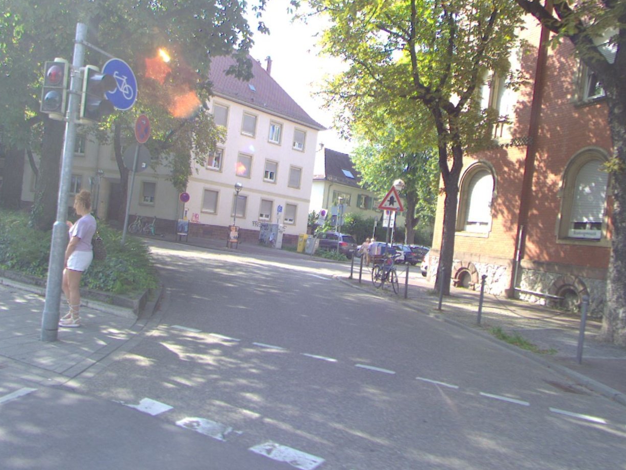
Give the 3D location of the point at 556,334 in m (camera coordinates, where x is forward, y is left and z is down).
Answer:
(10.27, -4.90, 1.92)

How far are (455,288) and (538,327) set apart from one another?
8.52m

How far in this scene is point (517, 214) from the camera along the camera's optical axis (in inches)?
685

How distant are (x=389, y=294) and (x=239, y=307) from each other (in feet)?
20.9

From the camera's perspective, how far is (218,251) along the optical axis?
83.0 feet

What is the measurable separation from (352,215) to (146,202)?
24.1 metres

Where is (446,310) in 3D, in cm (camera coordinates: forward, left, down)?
(1247, -327, 179)

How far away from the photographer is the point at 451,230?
15883 millimetres

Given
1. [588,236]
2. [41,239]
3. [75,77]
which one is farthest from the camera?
[588,236]

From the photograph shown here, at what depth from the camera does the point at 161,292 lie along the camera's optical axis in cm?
968

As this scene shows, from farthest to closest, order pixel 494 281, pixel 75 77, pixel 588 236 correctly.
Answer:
pixel 494 281, pixel 588 236, pixel 75 77

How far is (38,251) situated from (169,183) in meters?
27.7

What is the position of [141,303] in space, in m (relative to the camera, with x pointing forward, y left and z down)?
(7.67, 2.65, 1.01)

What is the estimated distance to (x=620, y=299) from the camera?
9.57m

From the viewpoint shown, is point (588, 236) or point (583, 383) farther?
point (588, 236)

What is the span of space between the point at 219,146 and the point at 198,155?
24.2ft

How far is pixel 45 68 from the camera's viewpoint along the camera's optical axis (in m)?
5.48

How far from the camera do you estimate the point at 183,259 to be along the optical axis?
17941mm

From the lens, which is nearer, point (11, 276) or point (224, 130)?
point (11, 276)

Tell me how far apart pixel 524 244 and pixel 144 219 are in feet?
78.8

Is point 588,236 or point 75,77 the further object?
point 588,236

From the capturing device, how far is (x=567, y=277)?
15250mm

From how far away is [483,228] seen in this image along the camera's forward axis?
749 inches
